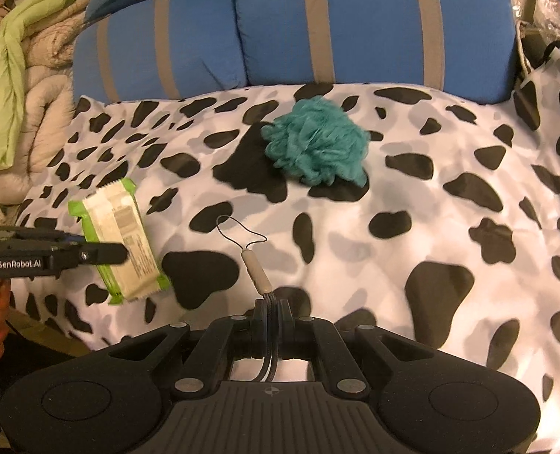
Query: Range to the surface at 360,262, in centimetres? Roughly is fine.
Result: 27
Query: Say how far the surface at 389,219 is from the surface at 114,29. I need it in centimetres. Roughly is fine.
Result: 81
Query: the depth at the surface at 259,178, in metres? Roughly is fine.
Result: 0.38
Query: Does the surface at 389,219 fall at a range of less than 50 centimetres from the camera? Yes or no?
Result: Yes
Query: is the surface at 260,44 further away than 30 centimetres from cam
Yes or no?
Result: Yes
